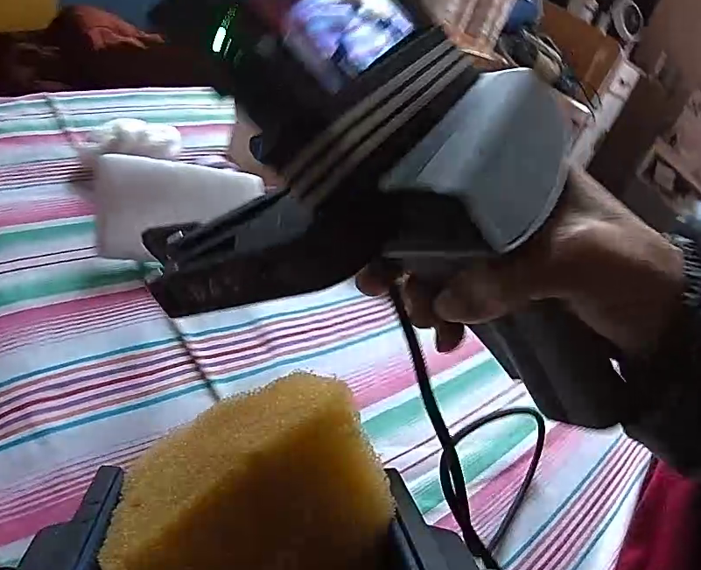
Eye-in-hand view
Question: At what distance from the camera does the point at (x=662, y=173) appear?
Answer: 245.2 centimetres

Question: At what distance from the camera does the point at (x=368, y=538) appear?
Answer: 9.6 centimetres

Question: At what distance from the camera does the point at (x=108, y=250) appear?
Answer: 26.1 centimetres

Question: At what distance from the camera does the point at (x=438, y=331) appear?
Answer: 20.6 centimetres

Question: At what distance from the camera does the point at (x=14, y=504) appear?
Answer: 16.0 centimetres

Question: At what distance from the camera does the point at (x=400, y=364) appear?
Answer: 30.8 centimetres

